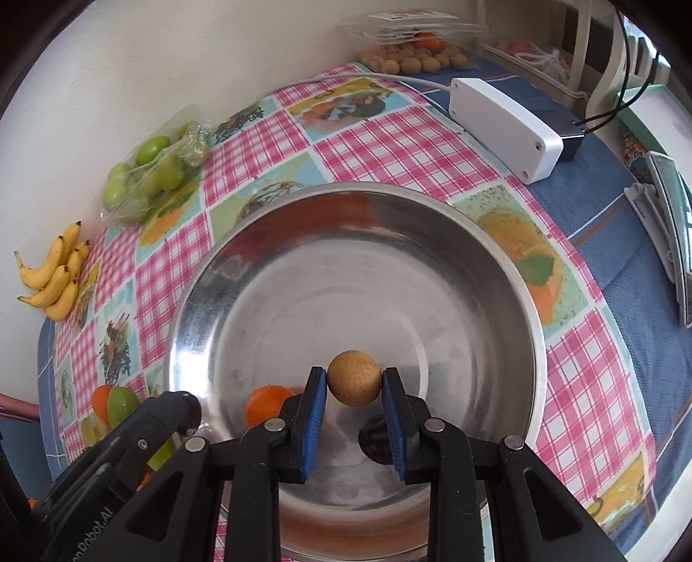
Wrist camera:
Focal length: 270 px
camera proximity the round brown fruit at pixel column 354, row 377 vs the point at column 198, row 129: the round brown fruit at pixel column 354, row 377
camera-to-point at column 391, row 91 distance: 22.9 cm
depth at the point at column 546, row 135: 12.3 cm
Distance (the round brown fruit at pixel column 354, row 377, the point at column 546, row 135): 20.7 cm
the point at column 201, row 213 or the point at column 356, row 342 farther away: the point at column 201, row 213
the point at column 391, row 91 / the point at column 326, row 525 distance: 39.9 cm
